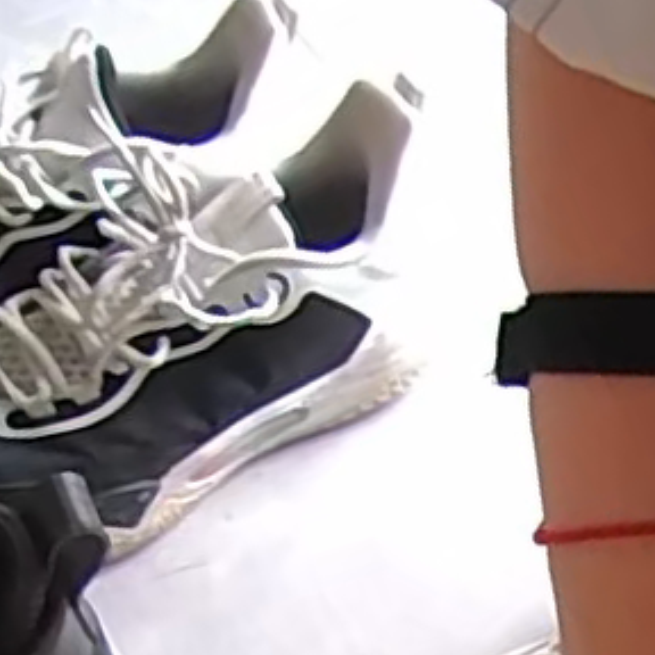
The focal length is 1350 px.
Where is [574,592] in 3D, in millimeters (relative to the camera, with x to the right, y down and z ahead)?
(64, 69, 351)

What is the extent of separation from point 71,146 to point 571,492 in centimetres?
32.5

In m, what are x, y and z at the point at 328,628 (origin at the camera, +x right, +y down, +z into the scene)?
(0.001, 0.131, 0.579)

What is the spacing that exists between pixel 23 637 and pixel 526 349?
173 mm

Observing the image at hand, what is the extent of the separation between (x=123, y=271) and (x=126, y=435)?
6.9 centimetres

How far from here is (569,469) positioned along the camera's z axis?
36.6cm

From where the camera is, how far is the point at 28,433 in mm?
569

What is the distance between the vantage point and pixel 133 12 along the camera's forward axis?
940 mm

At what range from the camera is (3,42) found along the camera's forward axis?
2.858 ft

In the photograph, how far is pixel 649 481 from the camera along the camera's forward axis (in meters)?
0.351

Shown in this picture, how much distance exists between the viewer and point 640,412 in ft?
1.135

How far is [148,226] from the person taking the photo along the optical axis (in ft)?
1.956

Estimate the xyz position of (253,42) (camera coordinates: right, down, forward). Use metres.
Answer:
(-0.037, -0.140, 0.682)

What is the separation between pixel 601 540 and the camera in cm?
34.4

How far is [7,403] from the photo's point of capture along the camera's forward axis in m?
0.574
